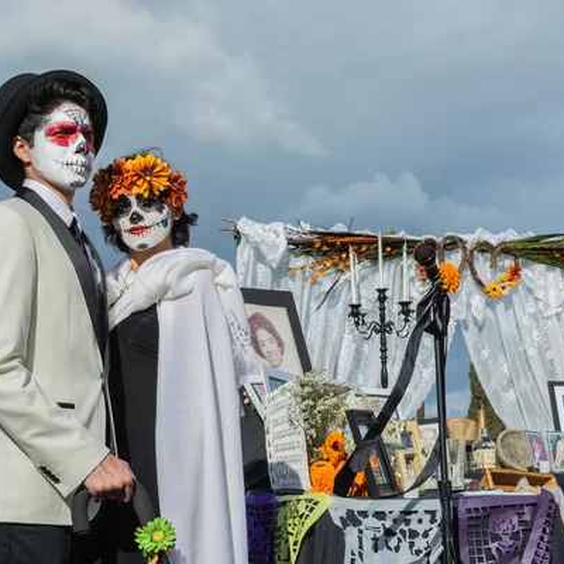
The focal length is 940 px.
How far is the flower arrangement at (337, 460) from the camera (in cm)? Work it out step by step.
Opposite edges: (331, 431), (331, 494)
Physical size ≈ 22.8 cm
Apparent size = 494 - 431 = 63 px
Distance = focal length · physical size / apparent size = 940 · 22.8 / 63 = 340.2 cm
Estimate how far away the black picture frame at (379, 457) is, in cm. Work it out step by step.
Opposite edges: (359, 409), (384, 497)
Physical size ≈ 32.9 cm
Apparent size = √((384 - 359)² + (497 - 409)²) = 91 px
Distance = focal length · physical size / apparent size = 940 · 32.9 / 91 = 339.8 cm
